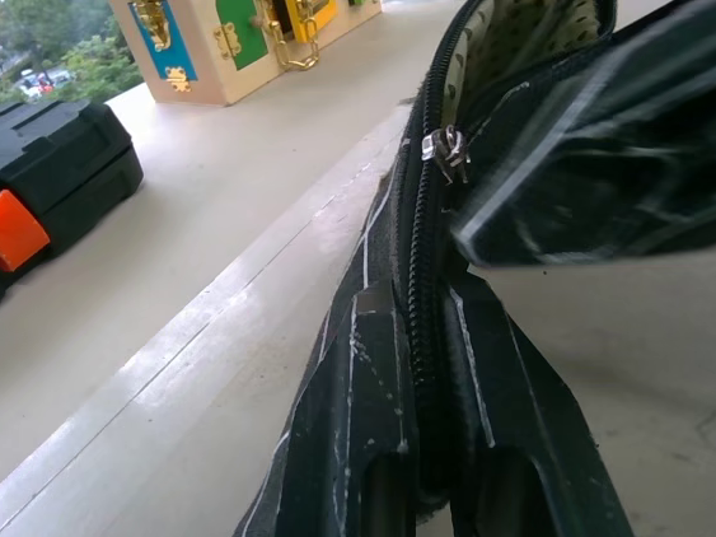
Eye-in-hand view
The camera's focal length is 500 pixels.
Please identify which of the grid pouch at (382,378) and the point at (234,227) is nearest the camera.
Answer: the grid pouch at (382,378)
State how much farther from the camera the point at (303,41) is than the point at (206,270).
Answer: 200 millimeters
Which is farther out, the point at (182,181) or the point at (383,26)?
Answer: the point at (383,26)
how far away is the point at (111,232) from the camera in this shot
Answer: 309 millimeters
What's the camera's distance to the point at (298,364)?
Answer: 197 millimeters
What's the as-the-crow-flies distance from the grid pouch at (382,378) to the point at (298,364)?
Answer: 140 millimeters
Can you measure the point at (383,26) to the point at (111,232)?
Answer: 371 millimeters
